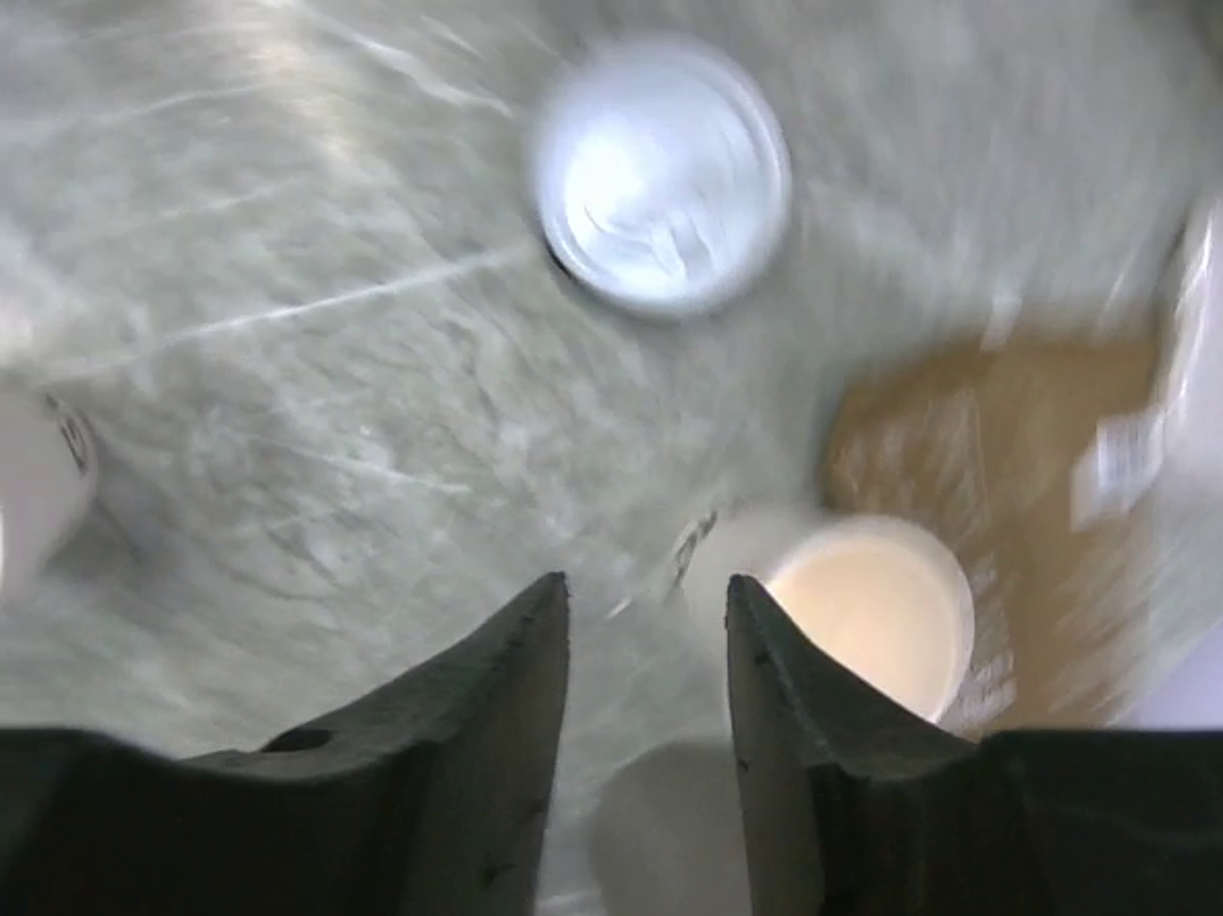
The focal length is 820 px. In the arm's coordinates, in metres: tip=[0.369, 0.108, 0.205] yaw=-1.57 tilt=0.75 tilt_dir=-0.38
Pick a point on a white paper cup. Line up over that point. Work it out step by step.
White paper cup: at (44, 444)
Where the gripper would land: (510, 454)
Offset right in the image ≈ -0.143 m
Offset up in the image ≈ 0.015 m
Image right, in the arm's axes = (cos(yaw), sin(yaw)) = (cos(-1.57), sin(-1.57)) = (0.001, -1.000)
Image up, in the arm's axes = (-sin(yaw), cos(yaw)) = (1.000, 0.001)
Move = offset right * image right + offset up * image up = -0.143 * (0.001, -1.000) + 0.015 * (1.000, 0.001) = (0.015, 0.143) m
Goal = tip + move = (0.369, 0.108) + (0.015, 0.143) = (0.384, 0.251) m
Length of the move = sqrt(0.015^2 + 0.143^2) = 0.144 m
Lined up to begin with (within 0.02 m)? 0.144 >= 0.02, so no
